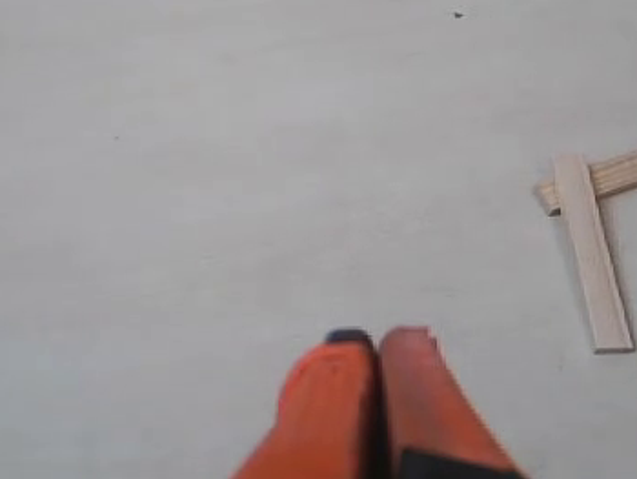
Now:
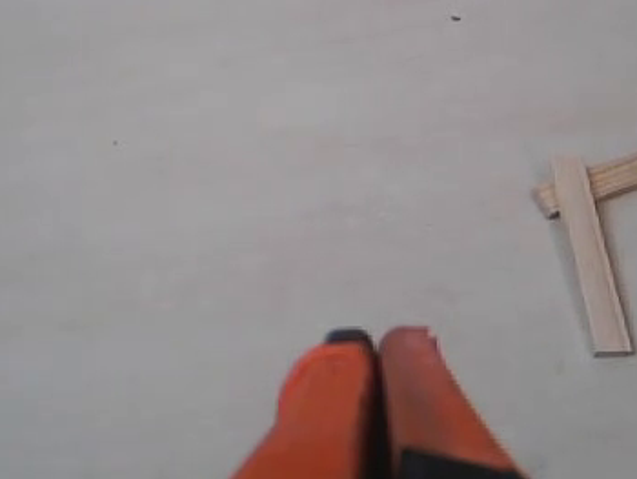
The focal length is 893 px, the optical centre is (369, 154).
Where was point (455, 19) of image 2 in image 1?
[457, 15]
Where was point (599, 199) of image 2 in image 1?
[601, 196]
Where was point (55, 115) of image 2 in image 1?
[57, 110]
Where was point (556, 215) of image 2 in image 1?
[557, 212]
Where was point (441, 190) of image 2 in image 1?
[442, 186]
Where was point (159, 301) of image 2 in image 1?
[160, 296]
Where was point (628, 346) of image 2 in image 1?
[629, 343]
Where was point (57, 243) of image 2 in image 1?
[58, 238]
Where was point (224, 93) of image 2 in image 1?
[226, 89]
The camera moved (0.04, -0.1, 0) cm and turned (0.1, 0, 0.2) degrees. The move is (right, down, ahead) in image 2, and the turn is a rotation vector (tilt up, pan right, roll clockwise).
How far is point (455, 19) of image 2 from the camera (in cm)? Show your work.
Same point in image 1: (457, 15)
Lens distortion: small
Corrected for the turn = (457, 15) rotated by (-0.1, 0, -0.2) degrees = (456, 16)
Disparity in y = 16 − 19 = -3 px, too small to triangulate
Depth ≈ 56.8 cm
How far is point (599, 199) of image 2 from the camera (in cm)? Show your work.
Same point in image 1: (601, 196)
Lens distortion: small
Corrected for the turn = (601, 196) rotated by (-0.1, 0, -0.2) degrees = (601, 197)
Disparity in x = 601 − 599 = 2 px, too small to triangulate
Depth ≈ 48.2 cm
